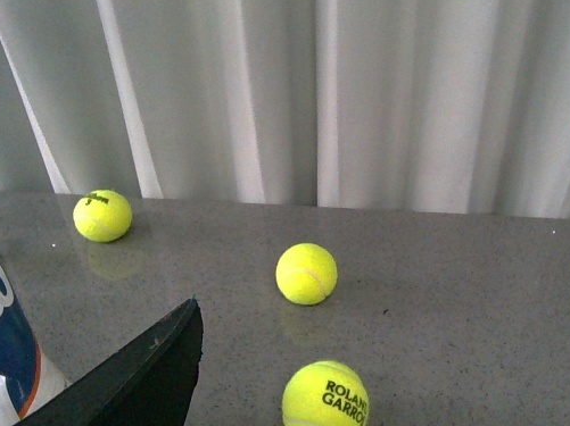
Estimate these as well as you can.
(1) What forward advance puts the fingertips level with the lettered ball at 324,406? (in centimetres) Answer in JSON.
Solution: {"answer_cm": 13.9}
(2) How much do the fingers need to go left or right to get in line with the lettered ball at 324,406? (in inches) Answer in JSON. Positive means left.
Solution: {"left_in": 1.0}
